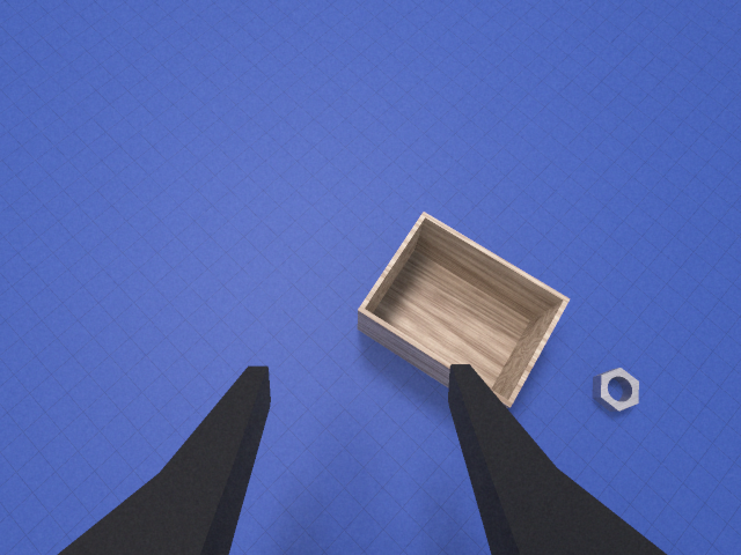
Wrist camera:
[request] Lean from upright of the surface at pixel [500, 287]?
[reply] 0 deg.
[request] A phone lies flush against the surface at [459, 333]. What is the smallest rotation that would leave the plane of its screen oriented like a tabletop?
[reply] 0 deg.
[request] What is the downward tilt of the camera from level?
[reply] 74 deg.
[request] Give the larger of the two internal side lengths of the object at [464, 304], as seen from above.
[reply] 6cm.
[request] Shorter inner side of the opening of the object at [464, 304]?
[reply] 4cm.
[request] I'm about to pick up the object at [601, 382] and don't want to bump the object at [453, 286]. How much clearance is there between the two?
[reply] 3cm.
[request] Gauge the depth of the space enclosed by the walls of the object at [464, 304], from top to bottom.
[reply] 4cm.
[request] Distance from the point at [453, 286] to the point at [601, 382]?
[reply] 7cm.
